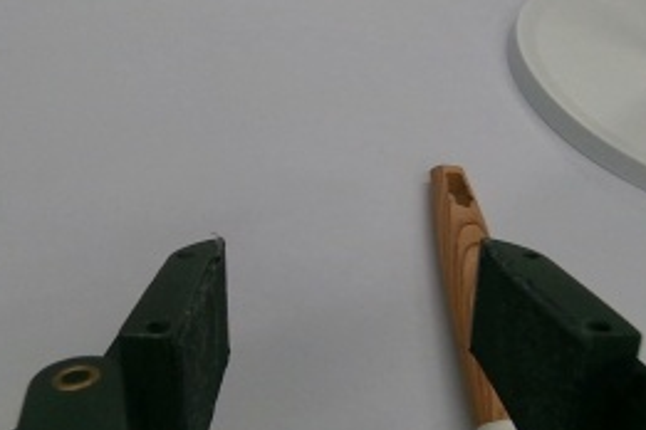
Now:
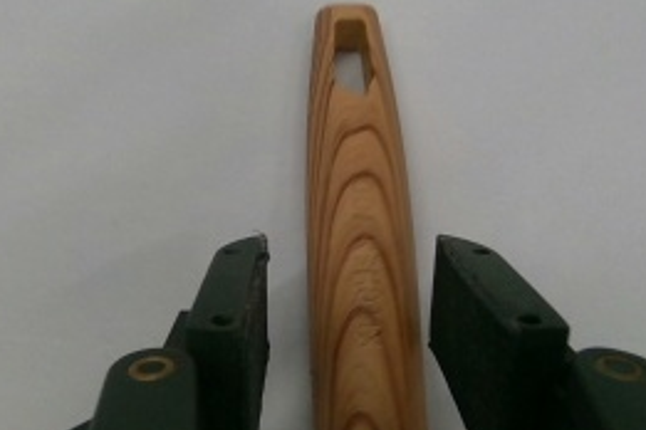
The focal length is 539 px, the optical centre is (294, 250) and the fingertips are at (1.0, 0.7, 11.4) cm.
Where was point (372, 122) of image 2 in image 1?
[475, 220]
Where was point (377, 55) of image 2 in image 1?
[471, 192]
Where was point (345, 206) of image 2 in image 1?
[465, 269]
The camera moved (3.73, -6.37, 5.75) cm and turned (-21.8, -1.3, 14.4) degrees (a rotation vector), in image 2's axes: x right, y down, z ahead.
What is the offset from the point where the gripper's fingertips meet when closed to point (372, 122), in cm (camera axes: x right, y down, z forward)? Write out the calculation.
Match in image 1: (475, 220)
Lens distortion: small
With the camera's turn undone = (475, 220) rotated by (21.8, 1.3, -14.4) degrees = (468, -55)
Shift in y = -55 - 122 = -177 px
Pixels from centre = -55 - 250 = -305 px
Depth = (focal length × move down - pixels from centre × move ahead) / shift = (539 × (-6.37) - (-305) × 5.75) / (-177) = (-3433.43 - (-1753.75)) / (-177) = -1679.68 / (-177) = 9.5 cm
Right of the camera = (x - centre x) × depth / focal length = (372 - 294) × 9.5 / 539 = 1.4 cm
Down from the camera = (y - centre y) × depth / focal length = (122 - 250) × 9.5 / 539 = -2.3 cm
From the fingertips = (right, down, depth) - fingertips = (1.4, -2.3, 9.5) - (1.0, 0.7, 11.4) = (0.4, -3.0, -1.9) cm
Between the fingers? no
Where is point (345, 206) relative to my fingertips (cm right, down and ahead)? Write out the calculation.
Match in image 1: (465, 269)
Lens distortion: small
With the camera's turn undone = (465, 269) rotated by (21.8, 1.3, -14.4) degrees = (465, 7)
Shift in y = 7 - 206 = -199 px
Pixels from centre = 7 - 250 = -243 px
Depth = (focal length × move down - pixels from centre × move ahead) / shift = (539 × (-6.37) - (-243) × 5.75) / (-199) = (-3433.43 - (-1397.25)) / (-199) = -2036.18 / (-199) = 10.2 cm
Right of the camera = (x - centre x) × depth / focal length = (345 - 294) × 10.2 / 539 = 1.0 cm
Down from the camera = (y - centre y) × depth / focal length = (206 - 250) × 10.2 / 539 = -0.8 cm
From the fingertips = (right, down, depth) - fingertips = (1.0, -0.8, 10.2) - (1.0, 0.7, 11.4) = (0.0, -1.5, -1.2) cm
Between the fingers? no
